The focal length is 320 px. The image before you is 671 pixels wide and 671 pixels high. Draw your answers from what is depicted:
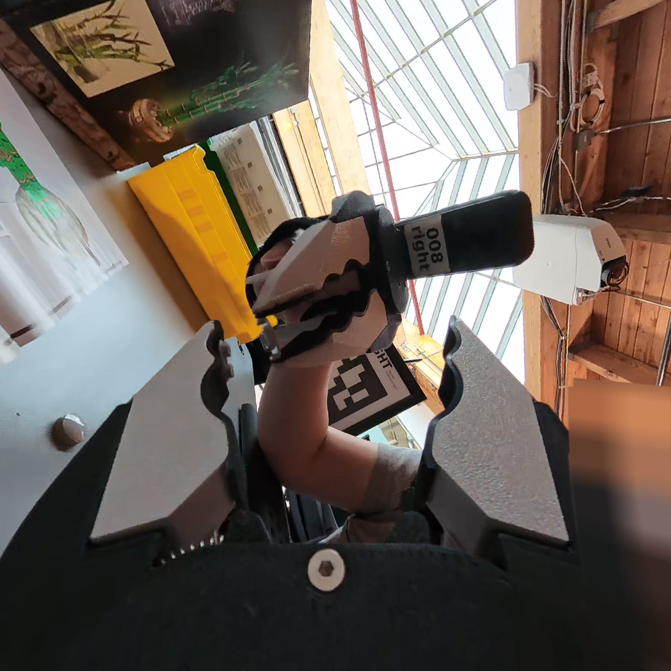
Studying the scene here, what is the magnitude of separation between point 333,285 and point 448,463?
151mm

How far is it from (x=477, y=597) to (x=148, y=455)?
69 mm

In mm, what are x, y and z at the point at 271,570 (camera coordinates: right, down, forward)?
(-10, 37, 49)

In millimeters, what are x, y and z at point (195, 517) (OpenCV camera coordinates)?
(-28, 37, 64)

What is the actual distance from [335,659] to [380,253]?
18.8cm

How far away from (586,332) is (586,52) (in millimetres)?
2219

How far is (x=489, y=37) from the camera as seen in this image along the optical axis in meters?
4.11

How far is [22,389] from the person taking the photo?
14.7 centimetres

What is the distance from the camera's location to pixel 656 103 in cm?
206.9

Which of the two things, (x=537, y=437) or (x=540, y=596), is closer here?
(x=540, y=596)

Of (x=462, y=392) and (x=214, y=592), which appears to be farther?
(x=462, y=392)

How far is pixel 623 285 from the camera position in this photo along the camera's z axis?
2.69 metres

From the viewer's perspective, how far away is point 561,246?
208.1 centimetres

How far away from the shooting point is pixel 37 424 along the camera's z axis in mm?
146

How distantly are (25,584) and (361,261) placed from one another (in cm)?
16.1

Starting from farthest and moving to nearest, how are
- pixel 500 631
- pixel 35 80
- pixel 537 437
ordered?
pixel 35 80 > pixel 537 437 > pixel 500 631

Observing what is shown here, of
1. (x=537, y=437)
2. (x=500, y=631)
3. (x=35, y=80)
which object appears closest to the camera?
(x=500, y=631)

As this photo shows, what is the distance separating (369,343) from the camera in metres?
0.17

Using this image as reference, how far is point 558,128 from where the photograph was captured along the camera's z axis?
7.276 ft

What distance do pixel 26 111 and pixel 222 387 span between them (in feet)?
1.05

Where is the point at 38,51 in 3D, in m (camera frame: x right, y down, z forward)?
(-0.227, -0.217, 0.254)

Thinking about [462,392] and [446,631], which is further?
[462,392]

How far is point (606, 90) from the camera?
2.24 m
